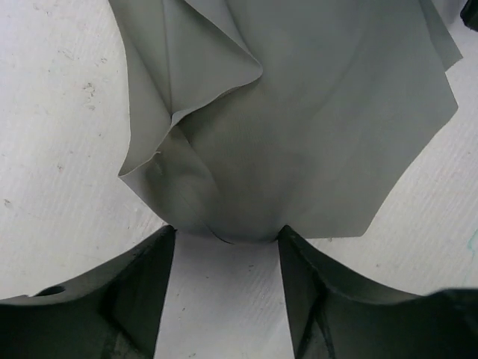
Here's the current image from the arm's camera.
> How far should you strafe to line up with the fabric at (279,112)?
26 mm to the right
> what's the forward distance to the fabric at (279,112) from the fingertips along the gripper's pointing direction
38 mm
